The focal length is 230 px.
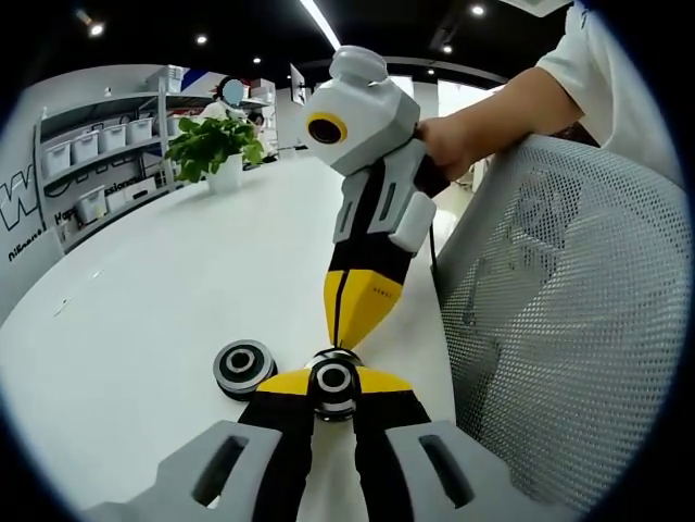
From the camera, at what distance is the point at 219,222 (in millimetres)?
428

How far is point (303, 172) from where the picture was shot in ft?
3.083

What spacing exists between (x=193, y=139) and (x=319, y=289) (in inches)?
26.98

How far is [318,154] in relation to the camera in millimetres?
158

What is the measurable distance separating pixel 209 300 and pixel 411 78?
609.8 centimetres

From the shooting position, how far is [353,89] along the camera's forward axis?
0.109 m

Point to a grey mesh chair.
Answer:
[554, 314]

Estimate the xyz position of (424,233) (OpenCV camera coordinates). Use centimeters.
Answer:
(4.4, -1.7, 11.9)

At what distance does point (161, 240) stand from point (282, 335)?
0.406 metres

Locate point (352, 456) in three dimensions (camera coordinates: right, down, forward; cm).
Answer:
(0.5, 10.4, 9.3)

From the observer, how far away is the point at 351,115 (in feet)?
0.386

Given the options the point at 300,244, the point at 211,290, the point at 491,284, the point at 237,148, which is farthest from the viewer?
the point at 237,148

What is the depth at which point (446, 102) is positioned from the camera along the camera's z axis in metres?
4.091

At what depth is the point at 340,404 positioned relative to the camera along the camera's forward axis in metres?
0.113

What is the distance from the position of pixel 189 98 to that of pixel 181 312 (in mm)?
3129

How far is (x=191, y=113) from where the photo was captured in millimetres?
2215

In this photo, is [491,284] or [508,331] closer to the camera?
[508,331]

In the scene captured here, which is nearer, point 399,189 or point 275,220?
point 399,189
